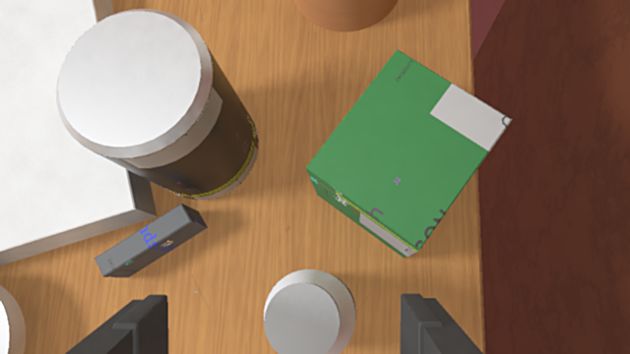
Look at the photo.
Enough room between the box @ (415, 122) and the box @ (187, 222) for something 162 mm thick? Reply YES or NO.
NO
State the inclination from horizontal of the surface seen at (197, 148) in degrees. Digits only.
90
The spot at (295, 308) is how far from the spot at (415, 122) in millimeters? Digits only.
108
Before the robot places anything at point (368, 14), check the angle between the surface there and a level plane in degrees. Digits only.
89
